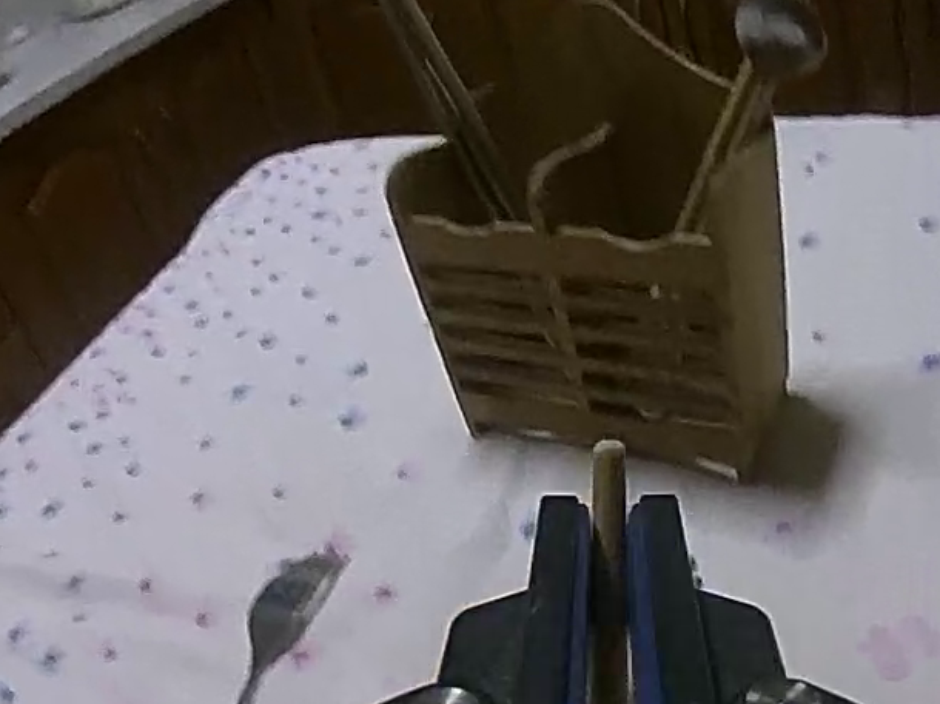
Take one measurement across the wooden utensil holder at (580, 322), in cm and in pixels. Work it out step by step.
Actual span: about 18.5 cm
Edge pixels: (560, 439), (630, 20)
Span in the image = sqrt((630 - 560)^2 + (439 - 20)^2) = 425 px
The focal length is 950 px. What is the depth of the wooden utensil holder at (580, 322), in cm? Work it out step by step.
Distance = focal length * actual span / span in the image = 950 * 18.5 / 425 = 41.4 cm
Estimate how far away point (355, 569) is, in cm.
38.3
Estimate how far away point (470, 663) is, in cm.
8.9
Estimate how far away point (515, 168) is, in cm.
42.7
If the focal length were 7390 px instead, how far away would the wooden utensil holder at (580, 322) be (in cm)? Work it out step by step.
Distance = focal length * actual span / span in the image = 7390 * 18.5 / 425 = 321.7 cm
